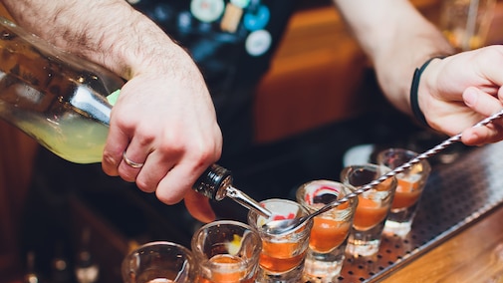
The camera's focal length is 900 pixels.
(1) Between the black wristband and the twisted spoon handle, which is at greater depth? Tell me briefly.
Solution: The black wristband is farther.
